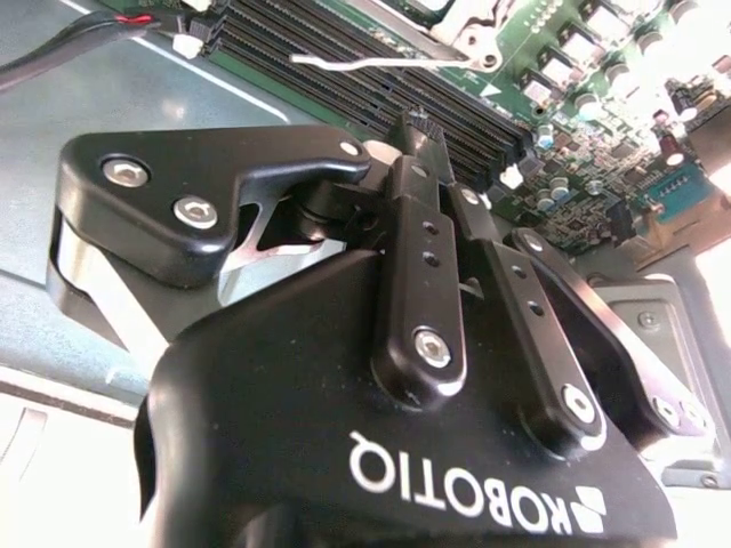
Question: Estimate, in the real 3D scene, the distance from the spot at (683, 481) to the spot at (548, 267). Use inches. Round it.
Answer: 4 in

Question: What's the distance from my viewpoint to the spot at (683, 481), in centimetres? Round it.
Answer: 15 cm

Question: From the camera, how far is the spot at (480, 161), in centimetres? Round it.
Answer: 21 cm

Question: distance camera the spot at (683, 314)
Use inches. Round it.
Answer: 7 in

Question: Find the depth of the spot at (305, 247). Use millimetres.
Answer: 107 mm

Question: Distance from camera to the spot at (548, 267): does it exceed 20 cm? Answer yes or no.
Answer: no

